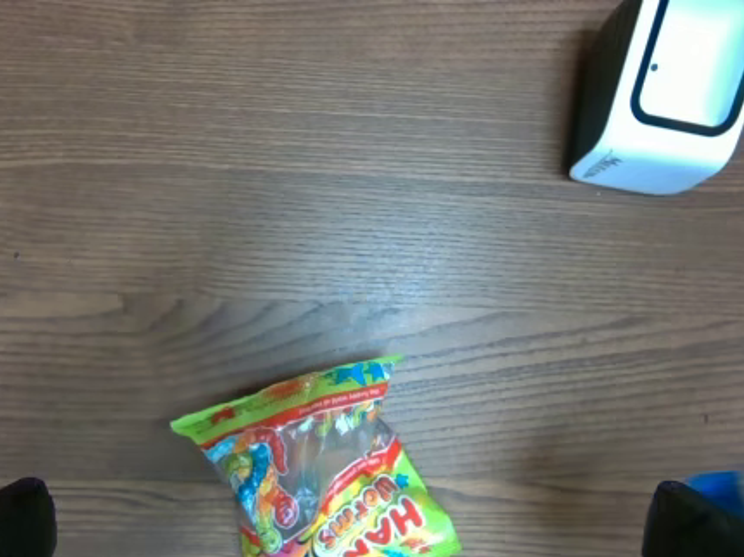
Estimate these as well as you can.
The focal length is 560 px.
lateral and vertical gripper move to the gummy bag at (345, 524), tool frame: right 0.2 centimetres / down 20.1 centimetres
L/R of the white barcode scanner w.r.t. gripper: right
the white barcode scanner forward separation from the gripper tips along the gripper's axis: 30.4 centimetres
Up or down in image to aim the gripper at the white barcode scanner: up
